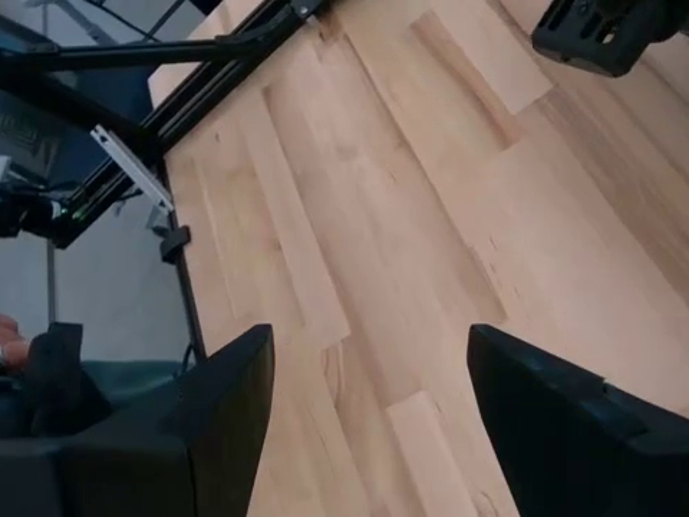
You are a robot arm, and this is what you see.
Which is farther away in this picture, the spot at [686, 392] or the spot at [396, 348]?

the spot at [396, 348]

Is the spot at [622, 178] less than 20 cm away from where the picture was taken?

no

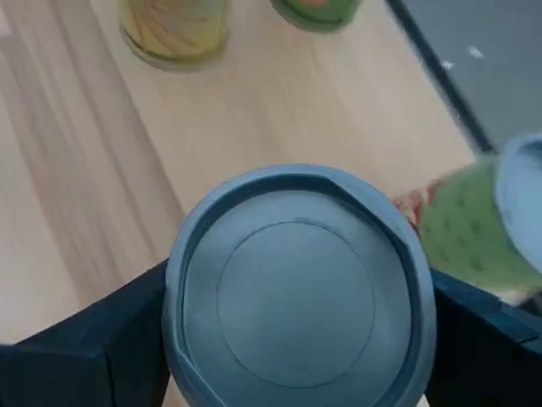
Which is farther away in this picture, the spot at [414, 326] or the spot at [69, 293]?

the spot at [69, 293]

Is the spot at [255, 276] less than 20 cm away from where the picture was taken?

yes

